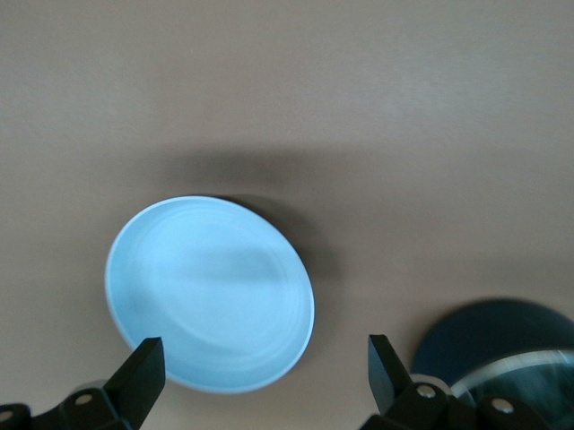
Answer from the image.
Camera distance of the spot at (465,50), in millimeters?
259
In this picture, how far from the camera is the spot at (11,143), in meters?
0.336
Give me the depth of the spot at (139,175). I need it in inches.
12.8
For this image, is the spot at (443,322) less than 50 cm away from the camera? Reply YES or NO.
YES
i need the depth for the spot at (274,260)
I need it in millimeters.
322
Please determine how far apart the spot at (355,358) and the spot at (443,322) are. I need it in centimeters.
9.0
